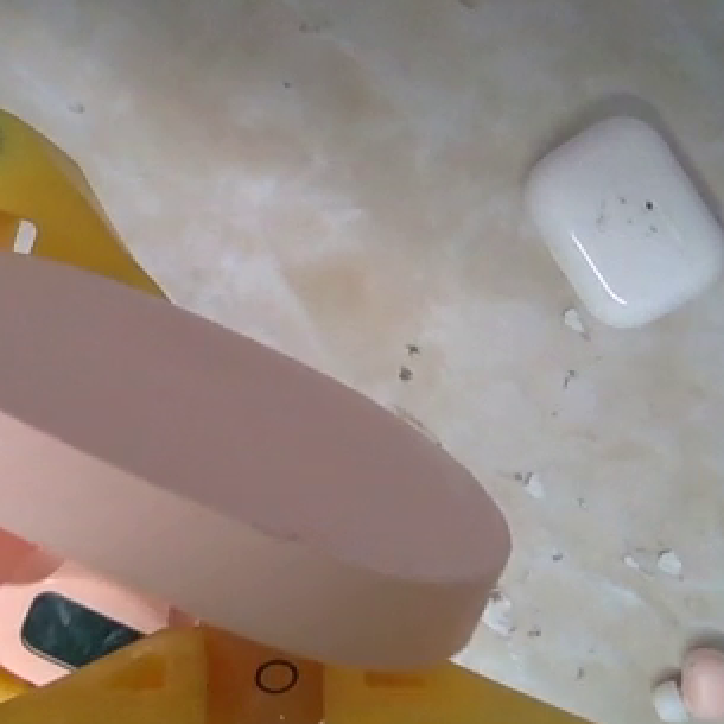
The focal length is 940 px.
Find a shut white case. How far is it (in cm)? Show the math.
Pixel: (625, 219)
Edges: (571, 139), (678, 305)
Span in the image = √((678 - 571)² + (305 - 139)²) = 197 px
Real span ≈ 5.8 cm
Distance = focal length · real span / span in the image = 940 · 5.8 / 197 = 27.7 cm
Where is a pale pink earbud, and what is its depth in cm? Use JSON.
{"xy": [288, 682], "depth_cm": 8.9}
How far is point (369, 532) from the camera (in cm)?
6.8
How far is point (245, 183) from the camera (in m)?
0.311
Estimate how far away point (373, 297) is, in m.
0.306
